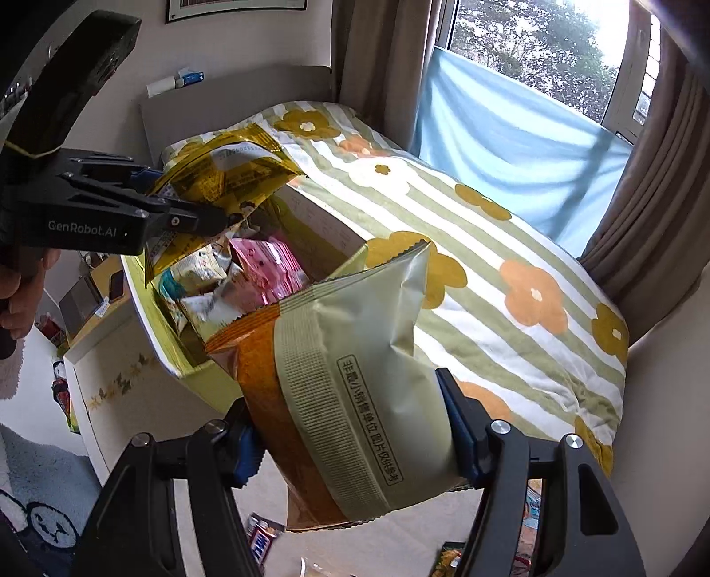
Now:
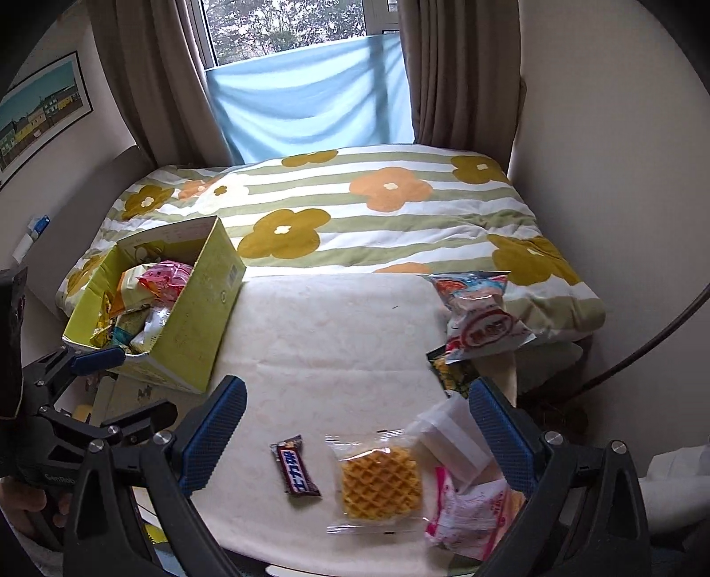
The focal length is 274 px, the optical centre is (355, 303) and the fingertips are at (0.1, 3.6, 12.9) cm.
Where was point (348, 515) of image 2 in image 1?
out of view
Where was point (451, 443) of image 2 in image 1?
out of view
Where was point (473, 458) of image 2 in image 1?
out of view
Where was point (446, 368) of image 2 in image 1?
[447, 562]
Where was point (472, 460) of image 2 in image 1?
out of view
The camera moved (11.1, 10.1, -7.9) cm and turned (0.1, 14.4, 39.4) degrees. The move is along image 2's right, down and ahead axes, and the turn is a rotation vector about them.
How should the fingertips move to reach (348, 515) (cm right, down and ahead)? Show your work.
Same point in image 1: out of view, so can't triangulate
Estimated depth ≈ 21.2 cm
Right of the camera ≈ -0.7 cm
Down from the camera ≈ 21.2 cm
From the fingertips = (right, down, depth) - fingertips = (-0.7, 21.2, 21.2) - (0.1, 3.6, 12.9) = (-0.8, 17.6, 8.3) cm
Between the fingers? no
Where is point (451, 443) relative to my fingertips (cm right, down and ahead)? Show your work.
Same point in image 1: out of view, so can't triangulate
Estimated depth ≈ 23.4 cm
Right of the camera ≈ 9.5 cm
Down from the camera ≈ 13.9 cm
From the fingertips = (right, down, depth) - fingertips = (9.5, 13.9, 23.4) - (0.1, 3.6, 12.9) = (9.4, 10.3, 10.5) cm
Between the fingers? no
